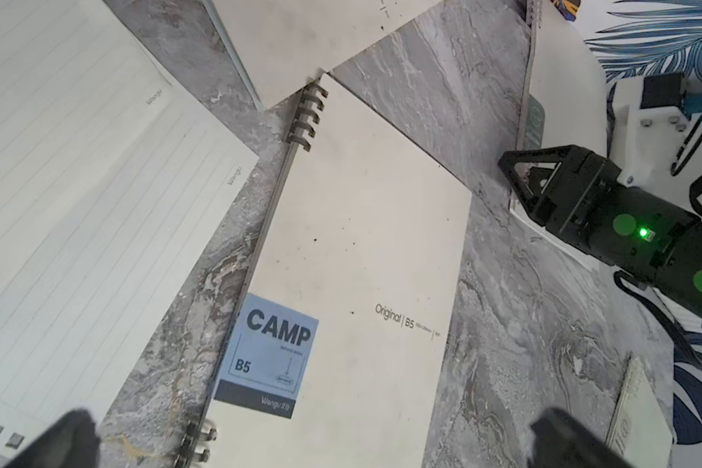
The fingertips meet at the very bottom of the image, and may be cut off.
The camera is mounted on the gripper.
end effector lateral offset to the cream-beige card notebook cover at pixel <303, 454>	Left: 1.0 cm.
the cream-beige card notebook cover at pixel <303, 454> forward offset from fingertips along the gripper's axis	11.6 cm.
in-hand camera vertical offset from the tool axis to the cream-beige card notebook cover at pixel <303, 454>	Down: 17.8 cm.
